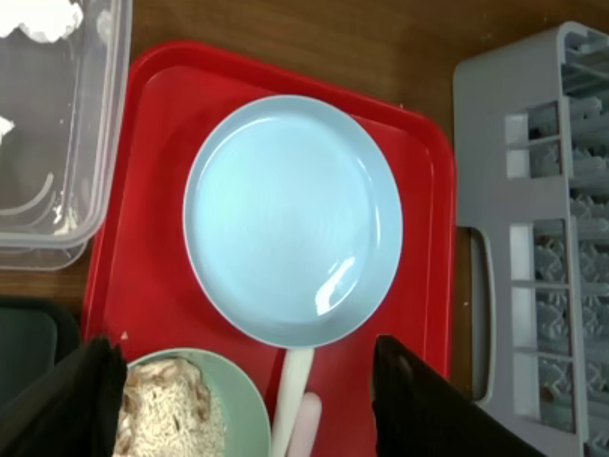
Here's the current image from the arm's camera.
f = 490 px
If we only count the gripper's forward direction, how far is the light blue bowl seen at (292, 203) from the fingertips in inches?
10.3 inches.
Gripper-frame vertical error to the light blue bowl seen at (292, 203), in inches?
4.1 inches down.
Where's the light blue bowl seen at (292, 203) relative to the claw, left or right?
Right.
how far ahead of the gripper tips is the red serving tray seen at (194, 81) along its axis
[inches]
11.2 inches.
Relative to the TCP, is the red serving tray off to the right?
Nope.
